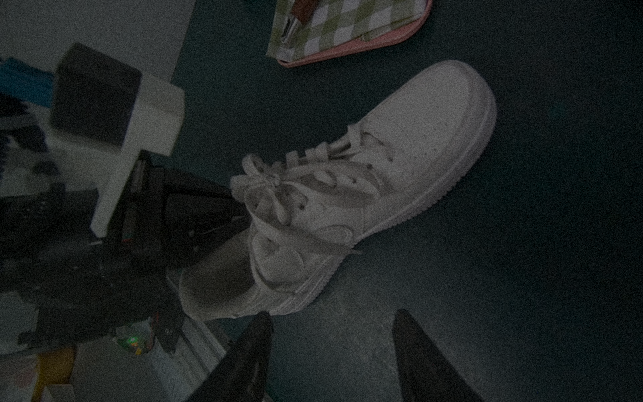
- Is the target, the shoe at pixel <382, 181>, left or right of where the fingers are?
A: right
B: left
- A: right
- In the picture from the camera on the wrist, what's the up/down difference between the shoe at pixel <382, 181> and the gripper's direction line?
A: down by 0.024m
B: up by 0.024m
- B: up by 0.024m
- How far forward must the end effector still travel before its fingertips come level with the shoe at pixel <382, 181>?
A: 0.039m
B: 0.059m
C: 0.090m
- C: 0.090m
